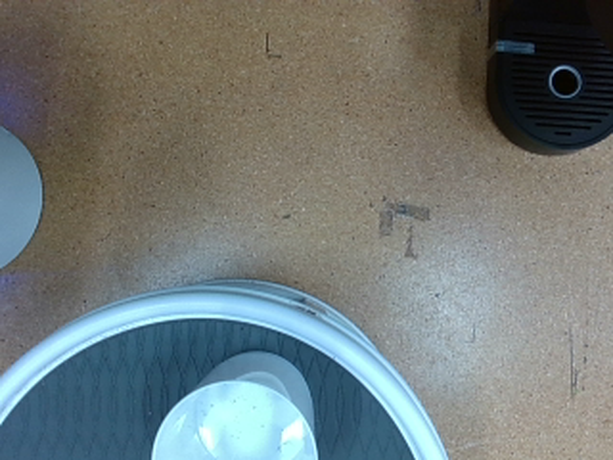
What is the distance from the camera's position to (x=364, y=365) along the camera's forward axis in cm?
33.0

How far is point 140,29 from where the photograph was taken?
1.741ft

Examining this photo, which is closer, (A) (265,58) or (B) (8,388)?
(B) (8,388)

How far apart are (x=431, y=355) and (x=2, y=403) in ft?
1.091

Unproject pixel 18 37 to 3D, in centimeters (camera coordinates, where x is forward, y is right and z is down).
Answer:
(53.0, -26.7, -17.2)

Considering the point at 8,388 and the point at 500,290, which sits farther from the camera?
the point at 500,290

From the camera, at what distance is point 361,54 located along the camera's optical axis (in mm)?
530

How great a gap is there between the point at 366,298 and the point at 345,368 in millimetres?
182

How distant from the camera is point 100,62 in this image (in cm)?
52.9

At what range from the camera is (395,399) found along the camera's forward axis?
330mm

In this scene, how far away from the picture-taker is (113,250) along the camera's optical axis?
1.701 ft

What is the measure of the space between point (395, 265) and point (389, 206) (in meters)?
0.053

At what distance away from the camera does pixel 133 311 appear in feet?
1.086

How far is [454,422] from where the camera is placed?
20.12 inches

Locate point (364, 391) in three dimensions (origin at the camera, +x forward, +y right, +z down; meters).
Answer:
(0.338, 0.028, 0.093)

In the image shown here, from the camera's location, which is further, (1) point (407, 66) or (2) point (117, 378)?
(1) point (407, 66)

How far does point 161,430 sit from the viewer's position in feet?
0.842

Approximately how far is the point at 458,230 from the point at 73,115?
357mm

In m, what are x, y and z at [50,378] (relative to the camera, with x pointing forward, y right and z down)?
(0.338, -0.151, 0.085)

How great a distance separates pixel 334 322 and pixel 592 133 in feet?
0.992

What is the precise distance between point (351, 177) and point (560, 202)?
0.186m
